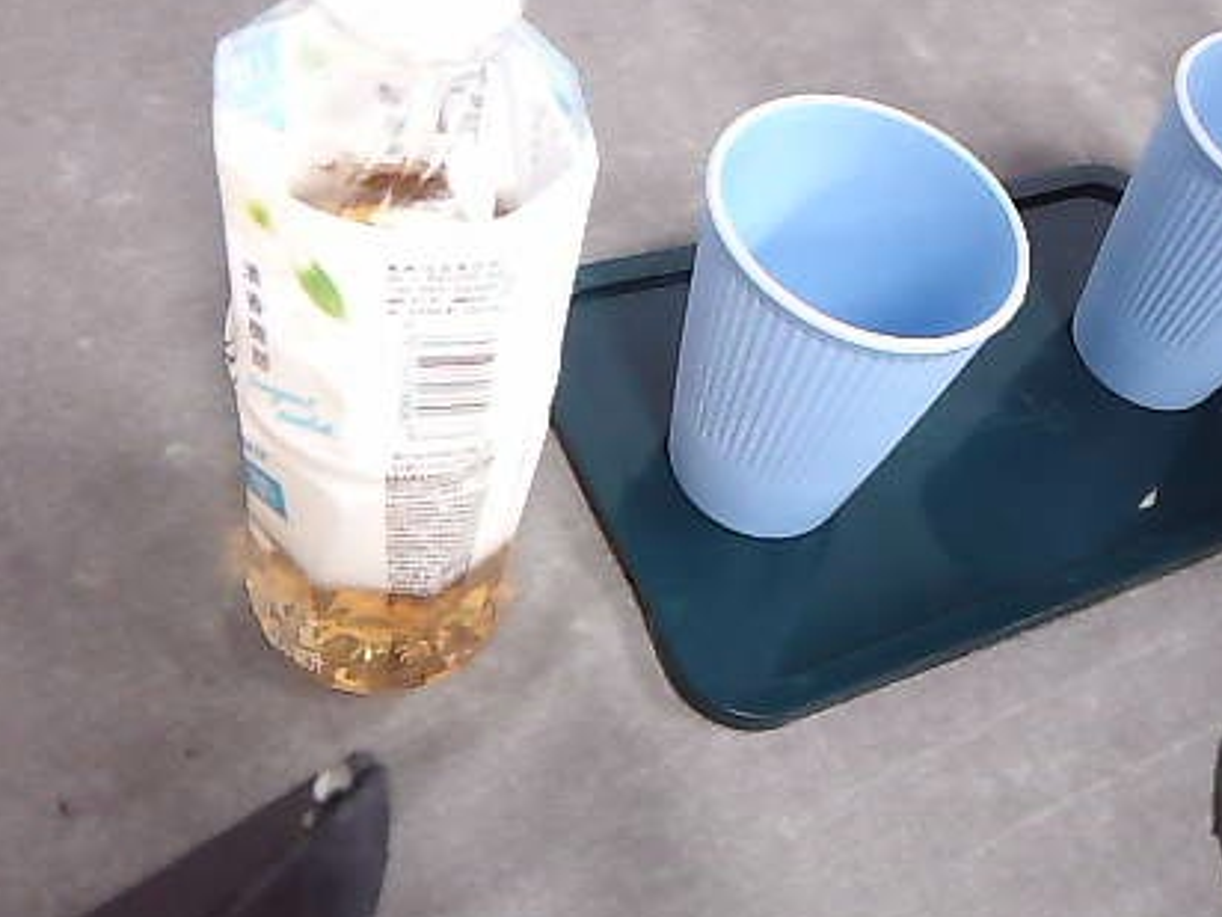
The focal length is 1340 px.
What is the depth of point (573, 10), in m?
0.499
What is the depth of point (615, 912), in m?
0.324
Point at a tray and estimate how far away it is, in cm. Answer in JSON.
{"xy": [1036, 497], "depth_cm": 42.3}
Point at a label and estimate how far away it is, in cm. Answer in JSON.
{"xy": [390, 348], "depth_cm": 22.7}
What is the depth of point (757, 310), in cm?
30.9
